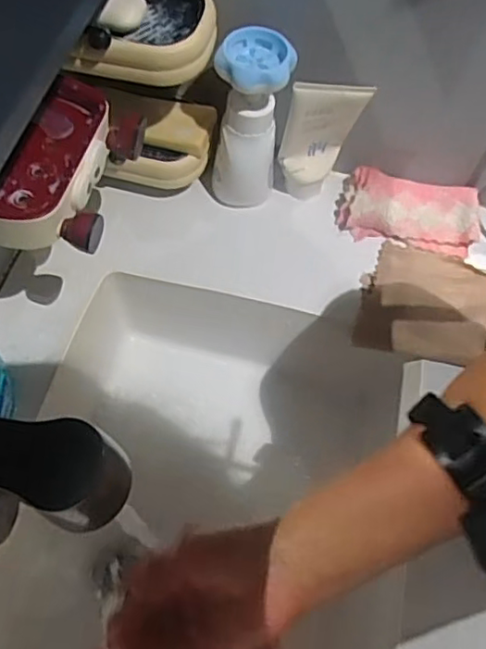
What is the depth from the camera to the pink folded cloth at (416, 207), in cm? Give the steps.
Opposite edges: (336, 202), (480, 228)
Real size across the view ≈ 15.9 cm
Size in pixels = sqrt((480 - 336)^2 + (228 - 202)^2) = 146 px
Focal length ≈ 610 px
Distance from the camera = focal length * real size / size in pixels = 610 * 15.9 / 146 = 66.4 cm
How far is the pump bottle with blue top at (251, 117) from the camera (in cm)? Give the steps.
Opposite edges: (263, 27), (225, 206)
Real size across the view ≈ 18.4 cm
Size in pixels = sqrt((263 - 225)^2 + (206 - 27)^2) = 183 px
Distance from the camera = focal length * real size / size in pixels = 610 * 18.4 / 183 = 61.3 cm
